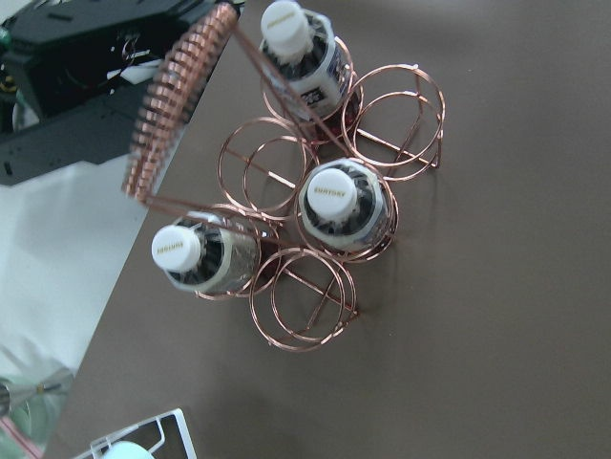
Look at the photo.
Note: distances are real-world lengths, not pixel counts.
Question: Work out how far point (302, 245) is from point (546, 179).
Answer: About 253 millimeters

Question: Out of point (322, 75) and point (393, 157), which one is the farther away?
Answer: Point (393, 157)

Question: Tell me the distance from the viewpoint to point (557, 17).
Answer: About 447 millimeters

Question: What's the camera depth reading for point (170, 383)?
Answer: About 507 millimeters

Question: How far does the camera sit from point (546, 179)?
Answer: About 433 millimeters

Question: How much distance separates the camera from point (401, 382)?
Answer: About 445 millimeters

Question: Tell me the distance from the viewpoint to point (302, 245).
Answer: About 485 millimeters

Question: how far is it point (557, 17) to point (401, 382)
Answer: About 400 millimeters

